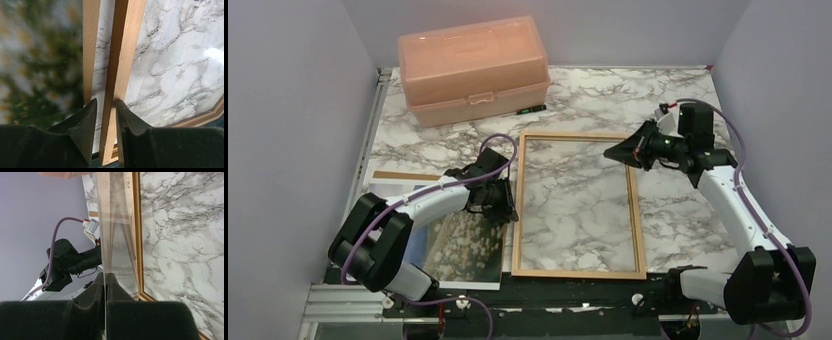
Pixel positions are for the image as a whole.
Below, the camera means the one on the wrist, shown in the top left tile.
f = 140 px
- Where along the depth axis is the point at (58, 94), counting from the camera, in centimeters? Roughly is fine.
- 13 centimeters
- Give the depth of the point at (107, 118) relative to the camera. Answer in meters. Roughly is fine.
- 0.17 meters
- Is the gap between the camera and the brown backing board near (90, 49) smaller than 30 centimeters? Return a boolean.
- true
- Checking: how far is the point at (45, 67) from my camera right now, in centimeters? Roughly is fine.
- 11 centimeters
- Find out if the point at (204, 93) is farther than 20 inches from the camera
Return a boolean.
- false
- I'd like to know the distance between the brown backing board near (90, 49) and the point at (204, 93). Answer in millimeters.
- 273 millimeters
